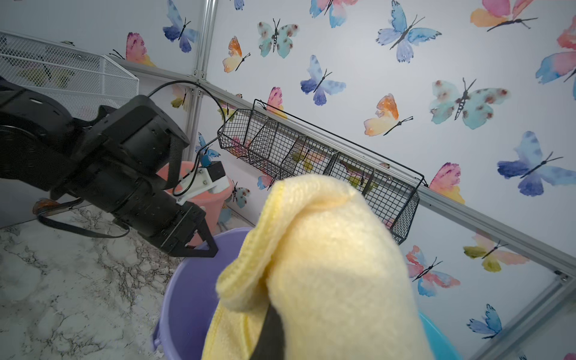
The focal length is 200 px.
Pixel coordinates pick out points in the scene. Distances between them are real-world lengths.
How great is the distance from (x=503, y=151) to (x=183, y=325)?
0.724 m

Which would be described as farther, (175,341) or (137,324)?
(137,324)

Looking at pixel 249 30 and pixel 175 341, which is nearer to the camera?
pixel 175 341

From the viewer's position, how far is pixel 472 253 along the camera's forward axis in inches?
21.05

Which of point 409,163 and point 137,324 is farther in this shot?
point 409,163

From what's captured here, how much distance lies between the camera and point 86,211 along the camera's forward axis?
58.7cm

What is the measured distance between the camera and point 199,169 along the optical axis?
311mm

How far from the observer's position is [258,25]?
0.661 m

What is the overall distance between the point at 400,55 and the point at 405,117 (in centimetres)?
14.8

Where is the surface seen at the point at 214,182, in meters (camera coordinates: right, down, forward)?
(-0.120, 0.005, 0.322)

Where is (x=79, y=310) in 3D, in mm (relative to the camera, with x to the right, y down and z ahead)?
(-412, 240, 394)

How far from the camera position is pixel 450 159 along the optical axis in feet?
1.693

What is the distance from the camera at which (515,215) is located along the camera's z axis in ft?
1.588

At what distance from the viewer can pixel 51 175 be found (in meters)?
0.172

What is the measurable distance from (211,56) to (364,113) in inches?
23.58

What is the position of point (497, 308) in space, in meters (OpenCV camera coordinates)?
(0.551, 0.320, 0.532)

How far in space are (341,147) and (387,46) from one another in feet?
0.873

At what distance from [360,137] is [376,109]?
0.081 m

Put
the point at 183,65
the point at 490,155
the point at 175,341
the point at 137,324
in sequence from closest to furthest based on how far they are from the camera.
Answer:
the point at 175,341 < the point at 137,324 < the point at 490,155 < the point at 183,65

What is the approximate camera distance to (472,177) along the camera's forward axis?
1.654 feet

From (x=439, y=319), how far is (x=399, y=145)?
1.628 feet

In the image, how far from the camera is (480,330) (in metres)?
0.557

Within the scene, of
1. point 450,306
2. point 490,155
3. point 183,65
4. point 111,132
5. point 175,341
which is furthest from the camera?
point 183,65
